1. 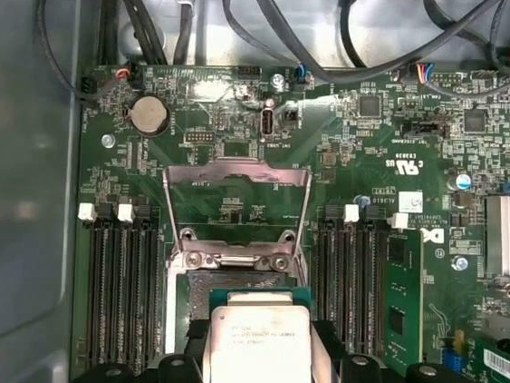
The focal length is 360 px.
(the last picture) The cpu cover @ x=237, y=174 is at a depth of 0.20 m.
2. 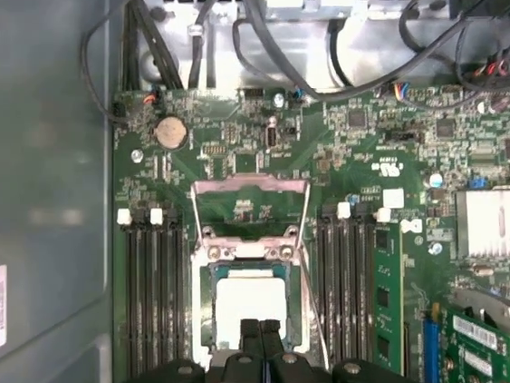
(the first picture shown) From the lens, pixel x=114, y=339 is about 0.19 m away.
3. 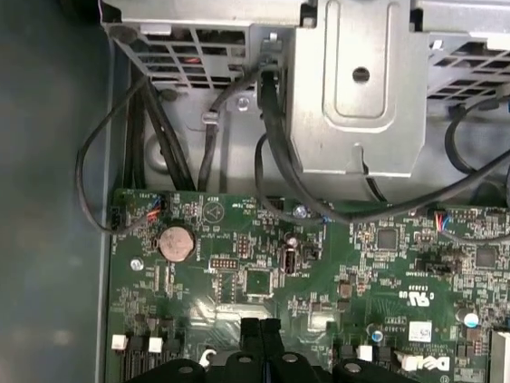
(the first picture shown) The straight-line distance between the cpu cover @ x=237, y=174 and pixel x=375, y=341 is 0.11 m.
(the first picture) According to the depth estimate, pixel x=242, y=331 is 0.16 m from the camera.
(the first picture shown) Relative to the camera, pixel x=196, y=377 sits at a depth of 0.10 m.
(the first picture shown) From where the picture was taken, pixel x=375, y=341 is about 0.19 m away.
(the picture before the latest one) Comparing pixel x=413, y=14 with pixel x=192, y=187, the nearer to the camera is pixel x=192, y=187.
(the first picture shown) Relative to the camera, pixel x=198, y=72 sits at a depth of 0.20 m.
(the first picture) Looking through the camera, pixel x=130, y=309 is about 0.19 m away.
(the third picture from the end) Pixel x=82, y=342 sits 0.19 m from the camera.
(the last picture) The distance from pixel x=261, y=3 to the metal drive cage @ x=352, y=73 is 0.04 m.
